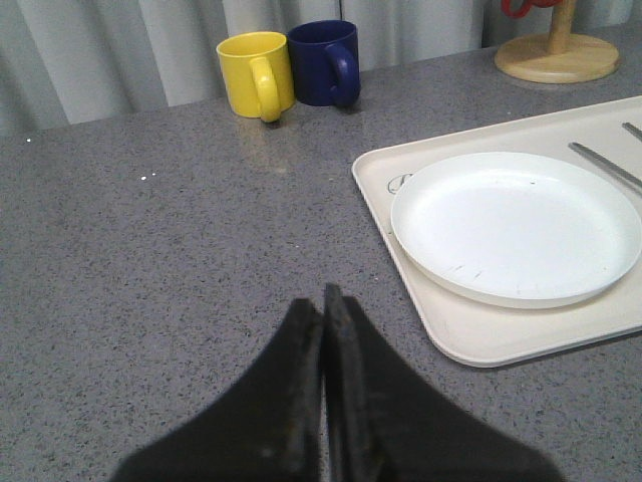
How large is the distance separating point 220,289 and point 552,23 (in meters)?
0.54

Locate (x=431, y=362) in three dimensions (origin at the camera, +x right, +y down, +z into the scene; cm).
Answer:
(7.1, 9.2, 31.9)

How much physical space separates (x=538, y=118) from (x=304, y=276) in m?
0.32

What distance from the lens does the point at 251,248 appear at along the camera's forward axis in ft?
1.40

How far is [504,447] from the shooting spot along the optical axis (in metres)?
0.06

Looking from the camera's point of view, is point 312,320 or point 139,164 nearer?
point 312,320

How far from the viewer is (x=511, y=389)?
0.30m

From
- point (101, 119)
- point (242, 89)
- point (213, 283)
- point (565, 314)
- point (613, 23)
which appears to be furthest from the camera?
point (613, 23)

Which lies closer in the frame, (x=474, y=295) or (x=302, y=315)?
(x=302, y=315)

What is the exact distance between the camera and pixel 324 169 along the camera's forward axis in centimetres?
51.7

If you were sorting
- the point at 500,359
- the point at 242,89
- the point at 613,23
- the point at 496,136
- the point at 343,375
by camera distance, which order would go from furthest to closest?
the point at 613,23 → the point at 242,89 → the point at 496,136 → the point at 500,359 → the point at 343,375

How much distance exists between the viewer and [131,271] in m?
0.42

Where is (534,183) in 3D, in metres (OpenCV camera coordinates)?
(0.193, -0.032, 0.450)

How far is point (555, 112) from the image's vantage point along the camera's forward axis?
1.760ft

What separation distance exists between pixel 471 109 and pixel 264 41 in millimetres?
278

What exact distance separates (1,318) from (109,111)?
0.37 m

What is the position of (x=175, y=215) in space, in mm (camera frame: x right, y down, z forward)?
(-143, -3, 479)

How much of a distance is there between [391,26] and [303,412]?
69.9 cm

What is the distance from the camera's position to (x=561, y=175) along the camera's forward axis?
1.458ft

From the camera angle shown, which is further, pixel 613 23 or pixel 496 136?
pixel 613 23

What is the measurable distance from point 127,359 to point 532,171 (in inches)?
14.83

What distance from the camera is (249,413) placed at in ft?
0.23

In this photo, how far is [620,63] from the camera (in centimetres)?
63.8
